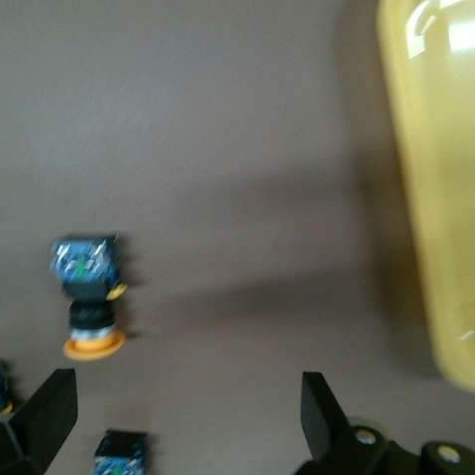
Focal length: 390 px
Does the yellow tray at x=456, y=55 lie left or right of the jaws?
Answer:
I'm going with right.
